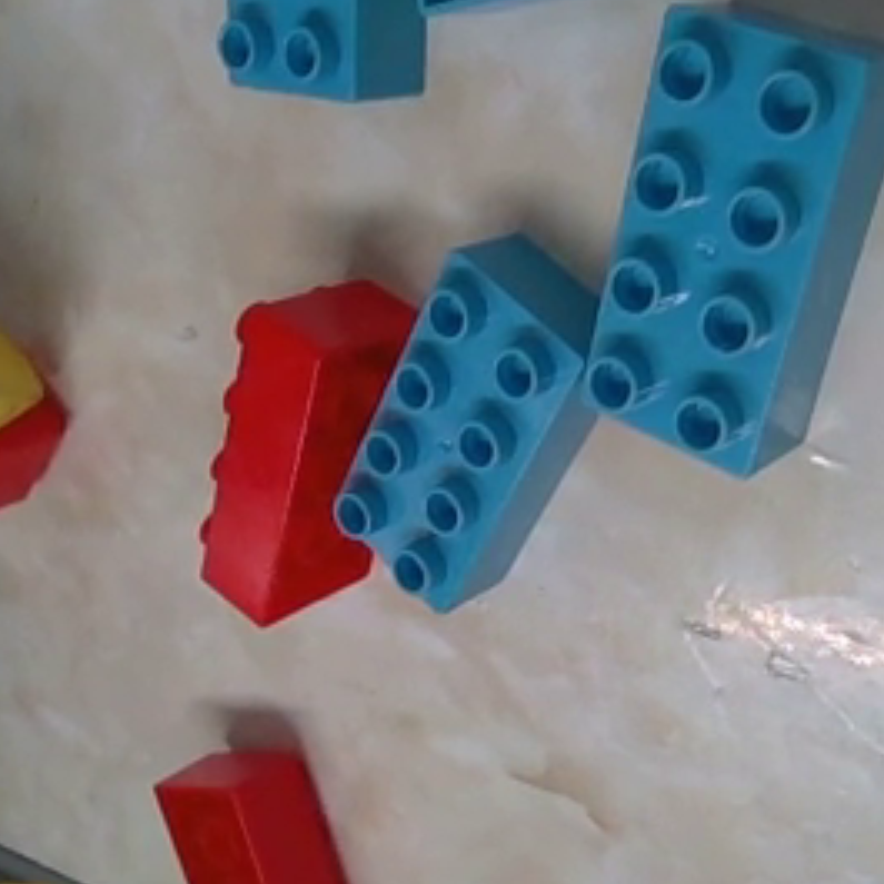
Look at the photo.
distance from camera to the blue lego at (x=478, y=425)?
1. 222 millimeters
2. 134 millimeters
1

The blue brick at (x=768, y=131) — how long is it?
1. 62 millimeters
2. 43 millimeters
1

What's the grasp width for the blue brick at (x=768, y=131)?
1. 21 millimeters
2. 34 millimeters
2

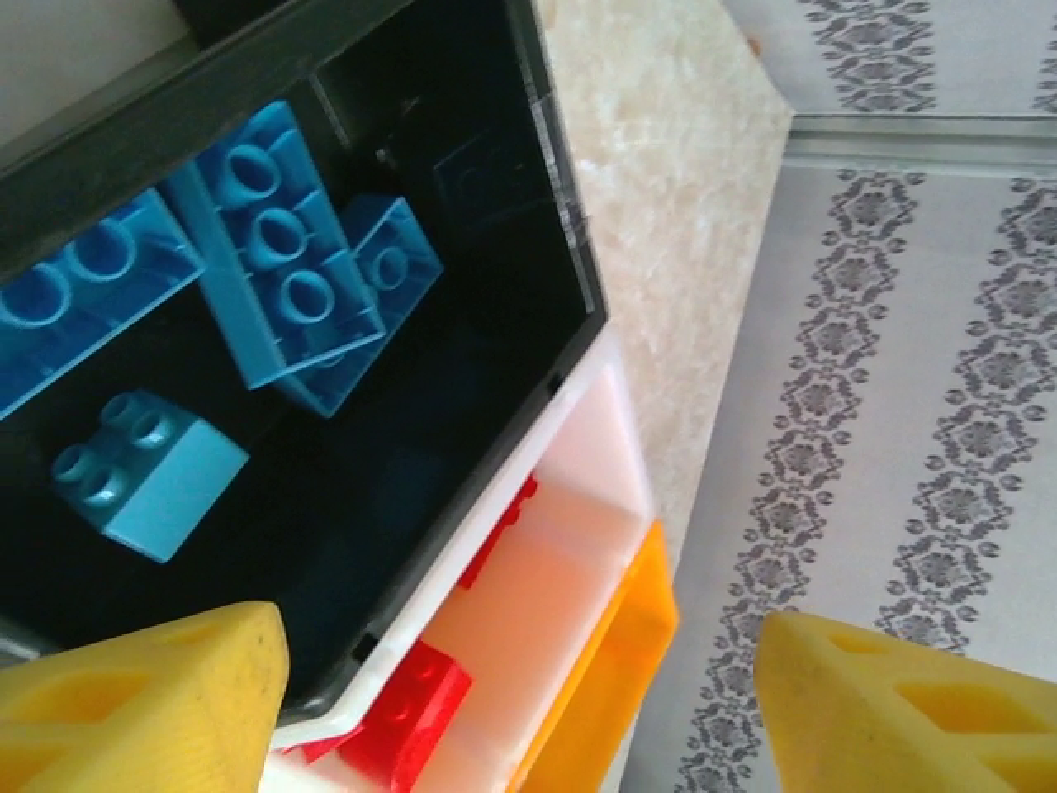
distance from camera to the blue lego at (x=156, y=463)?
1. 59 millimeters
2. 94 millimeters
3. 149 millimeters
3

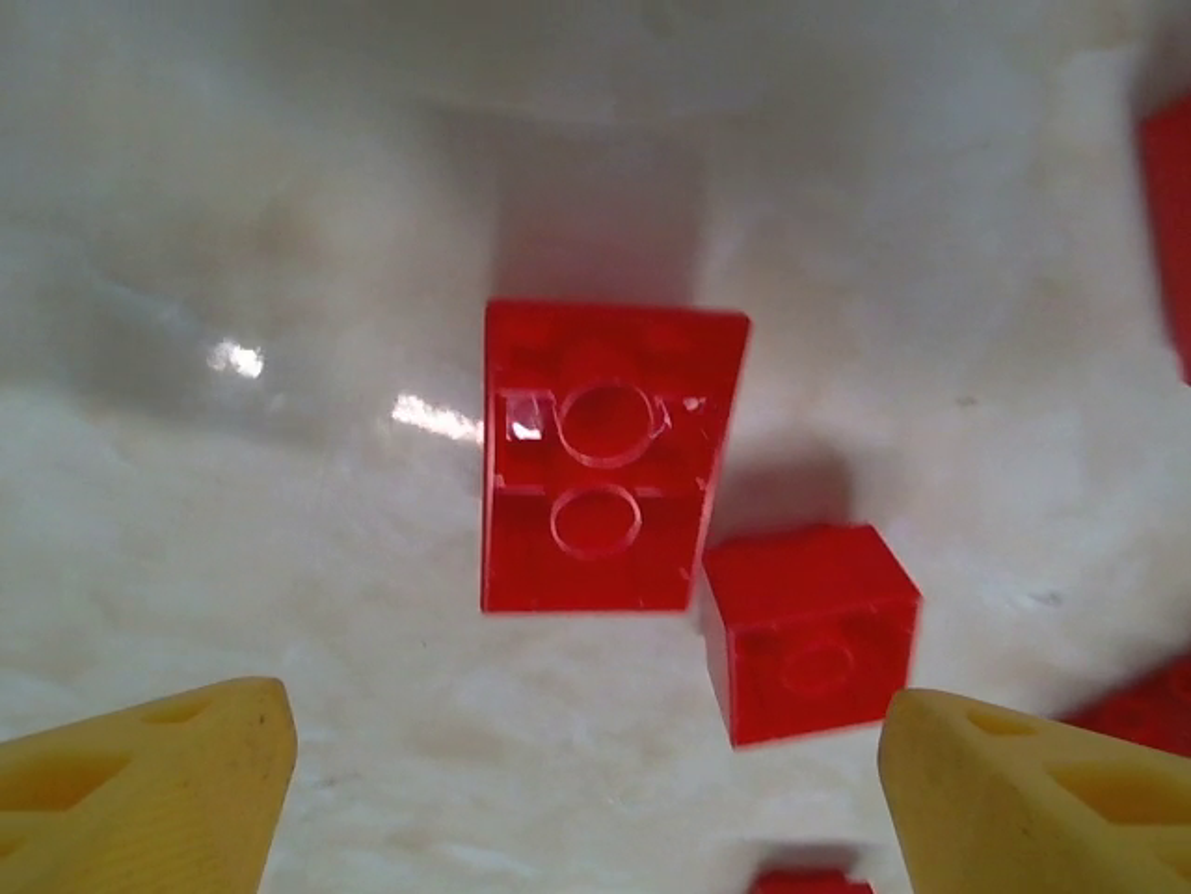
distance from camera to the glossy red brick at (x=605, y=395)?
1. 175 millimeters
2. 323 millimeters
3. 95 millimeters
4. 51 millimeters
3

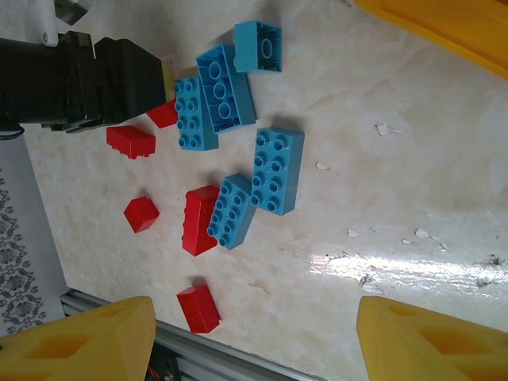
distance from camera to the blue brick at (x=228, y=98)?
1. 473 millimeters
2. 252 millimeters
2

